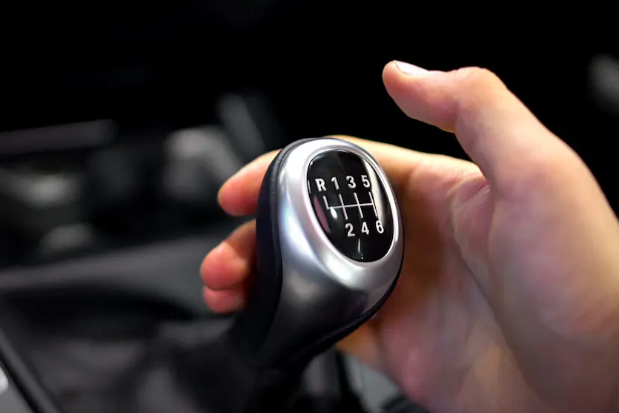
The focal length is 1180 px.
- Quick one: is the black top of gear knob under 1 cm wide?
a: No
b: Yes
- a
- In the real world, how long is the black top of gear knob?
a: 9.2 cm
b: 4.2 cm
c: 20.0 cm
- b
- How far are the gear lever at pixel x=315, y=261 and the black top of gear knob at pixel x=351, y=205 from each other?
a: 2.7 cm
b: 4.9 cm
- a
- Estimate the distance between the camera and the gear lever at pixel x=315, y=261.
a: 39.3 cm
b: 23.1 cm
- a
